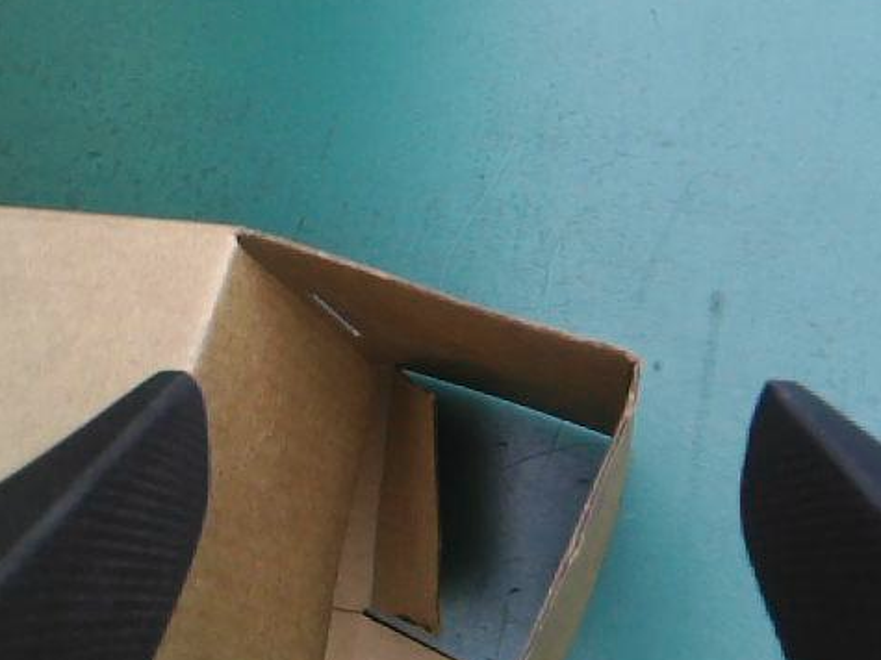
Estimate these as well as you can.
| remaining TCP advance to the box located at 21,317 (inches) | 5.2 |
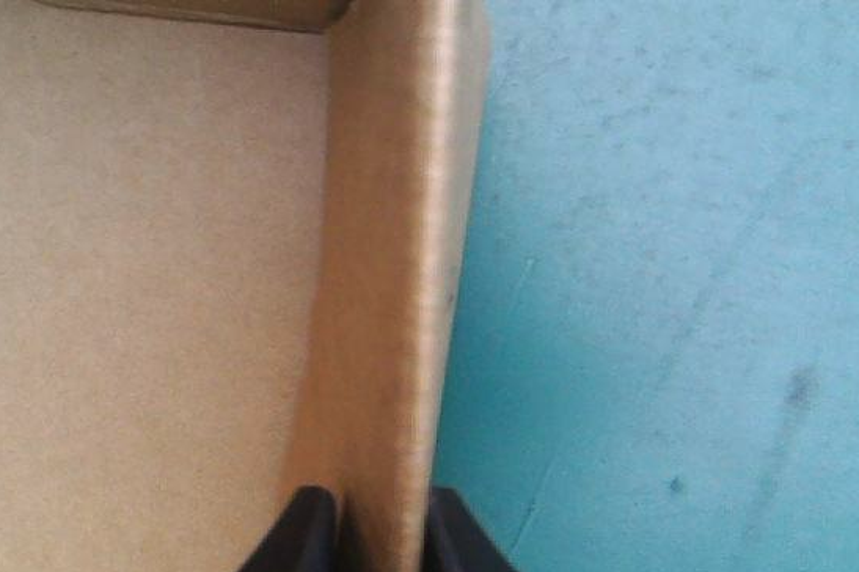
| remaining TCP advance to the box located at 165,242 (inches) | 3.6 |
